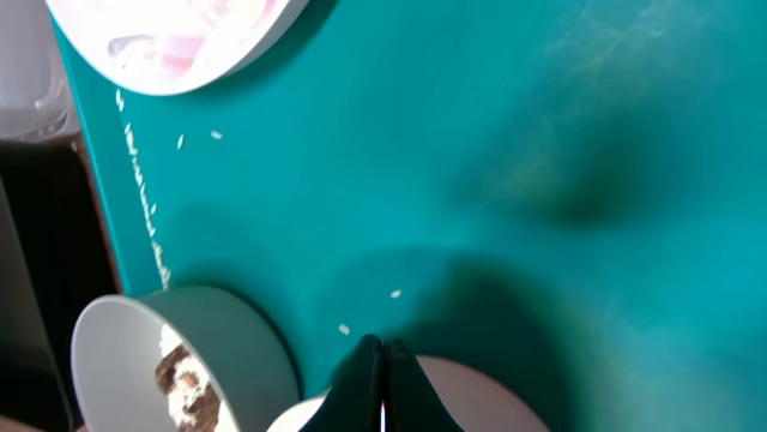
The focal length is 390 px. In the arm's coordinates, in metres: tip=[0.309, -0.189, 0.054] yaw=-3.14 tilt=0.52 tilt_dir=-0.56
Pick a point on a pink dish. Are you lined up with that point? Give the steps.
Pink dish: at (481, 402)
Where the gripper would land: (448, 283)
Gap right in the picture ≈ 0.017 m
Gap up in the picture ≈ -0.036 m
Picture right, in the arm's axes = (cos(yaw), sin(yaw)) = (cos(-3.14), sin(-3.14)) = (-1.000, -0.002)
Picture up, in the arm's axes = (-sin(yaw), cos(yaw)) = (0.002, -1.000)
Move = gap right × picture right + gap up × picture up = 0.017 × (-1.000, -0.002) + (-0.036) × (0.002, -1.000) = (-0.017, 0.036) m
Target = tip + move = (0.309, -0.189) + (-0.017, 0.036) = (0.292, -0.153) m
Distance to move = √((-0.017)² + 0.036²) = 0.040 m
Lined up (within 0.02 m)? 0.040 ≥ 0.02, so no
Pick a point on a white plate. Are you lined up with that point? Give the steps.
White plate: at (180, 35)
Where the gripper would land: (448, 283)
Gap right in the picture ≈ -0.120 m
Gap up in the picture ≈ 0.096 m
Picture right, in the arm's axes = (cos(yaw), sin(yaw)) = (cos(-3.14), sin(-3.14)) = (-1.000, -0.002)
Picture up, in the arm's axes = (-sin(yaw), cos(yaw)) = (0.002, -1.000)
Move = gap right × picture right + gap up × picture up = -0.120 × (-1.000, -0.002) + 0.096 × (0.002, -1.000) = (0.120, -0.096) m
Target = tip + move = (0.309, -0.189) + (0.120, -0.096) = (0.429, -0.285) m
Distance to move = √(0.120² + (-0.096)²) = 0.154 m
Lined up (within 0.02 m)? 0.154 ≥ 0.02, so no
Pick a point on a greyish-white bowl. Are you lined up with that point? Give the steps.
Greyish-white bowl: at (143, 348)
Where the gripper would land: (448, 283)
Gap right in the picture ≈ -0.157 m
Gap up in the picture ≈ -0.056 m
Picture right, in the arm's axes = (cos(yaw), sin(yaw)) = (cos(-3.14), sin(-3.14)) = (-1.000, -0.002)
Picture up, in the arm's axes = (-sin(yaw), cos(yaw)) = (0.002, -1.000)
Move = gap right × picture right + gap up × picture up = -0.157 × (-1.000, -0.002) + (-0.056) × (0.002, -1.000) = (0.157, 0.056) m
Target = tip + move = (0.309, -0.189) + (0.157, 0.056) = (0.466, -0.133) m
Distance to move = √(0.157² + 0.056²) = 0.167 m
Lined up (within 0.02 m)? 0.167 ≥ 0.02, so no
